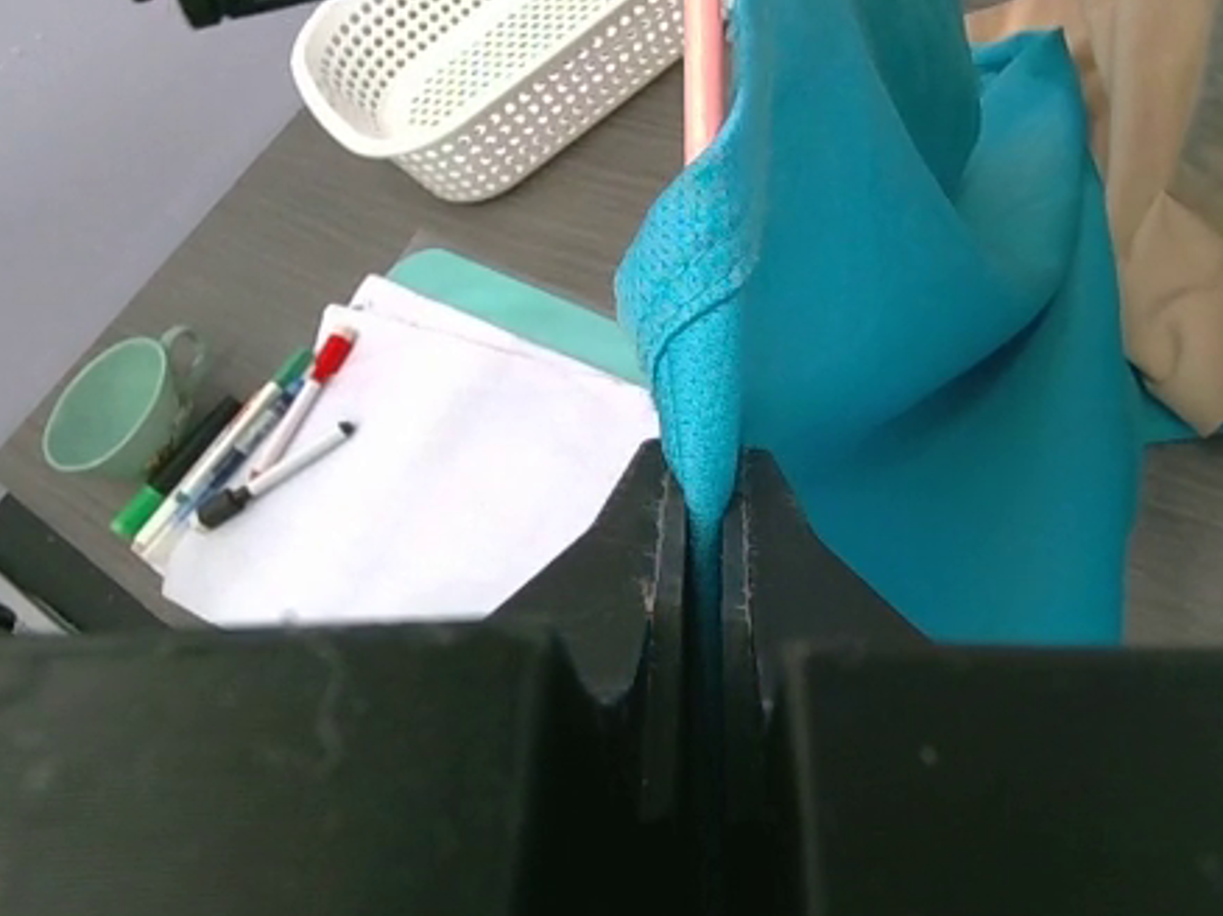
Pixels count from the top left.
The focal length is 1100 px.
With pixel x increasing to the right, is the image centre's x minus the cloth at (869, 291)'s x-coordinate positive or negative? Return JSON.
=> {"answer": "negative"}
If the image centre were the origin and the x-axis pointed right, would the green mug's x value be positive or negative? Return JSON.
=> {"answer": "negative"}
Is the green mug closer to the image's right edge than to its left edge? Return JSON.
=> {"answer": "no"}
